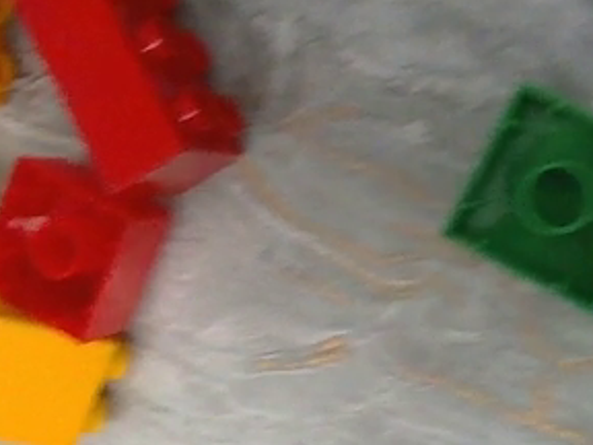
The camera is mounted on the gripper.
| depth reading for the point at (138,79) | 15.9cm |
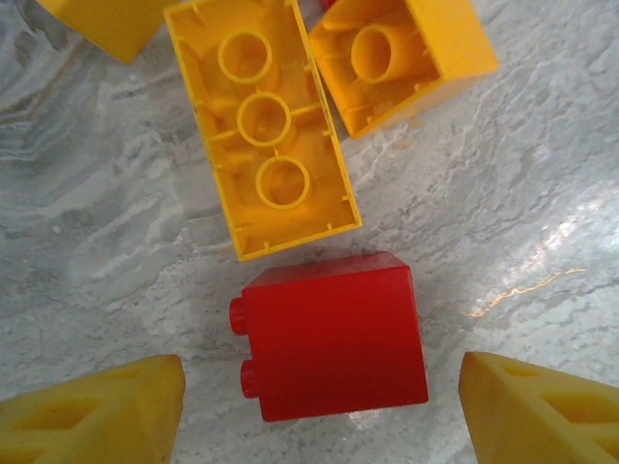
| depth reading for the point at (546,78) | 10.9cm |
